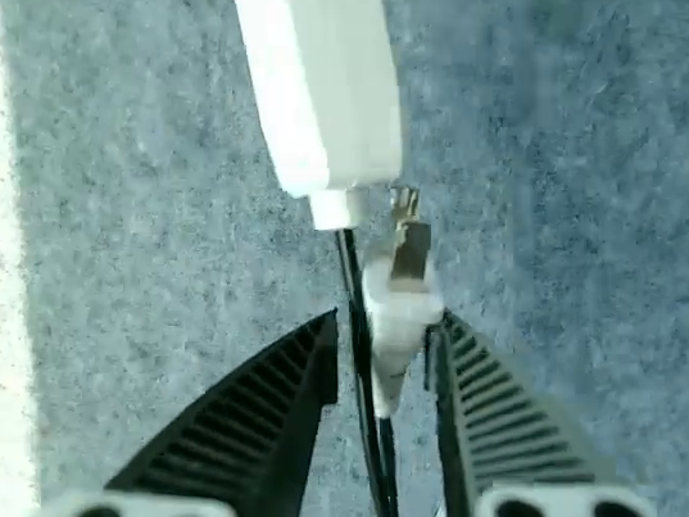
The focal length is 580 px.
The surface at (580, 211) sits 18.1 centimetres from the camera.
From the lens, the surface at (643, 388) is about 19.7 centimetres away.
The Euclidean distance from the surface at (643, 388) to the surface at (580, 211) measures 6.8 centimetres.
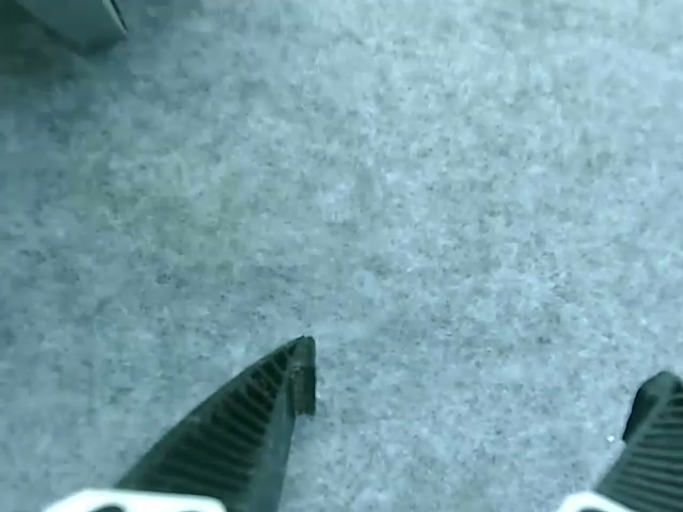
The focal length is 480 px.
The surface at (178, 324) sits 12.1 centimetres from the camera.
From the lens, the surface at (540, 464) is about 13.2 centimetres away.
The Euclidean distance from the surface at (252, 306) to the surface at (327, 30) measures 7.7 centimetres.
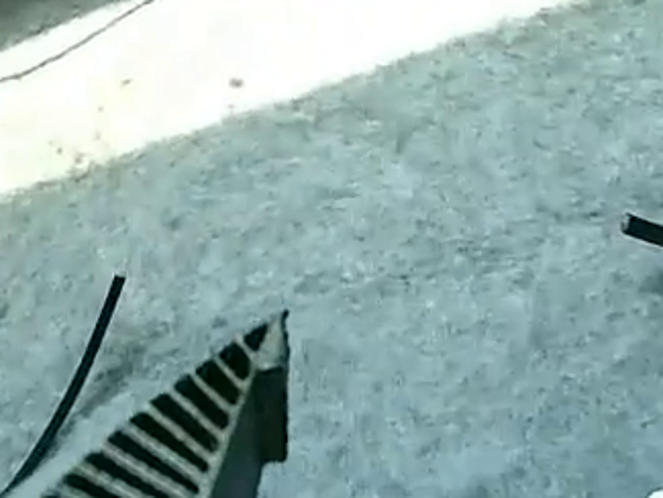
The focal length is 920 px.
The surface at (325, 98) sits 30.9 centimetres from the camera.
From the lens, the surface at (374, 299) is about 26.5 centimetres away.
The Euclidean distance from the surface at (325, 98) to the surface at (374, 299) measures 8.0 centimetres.
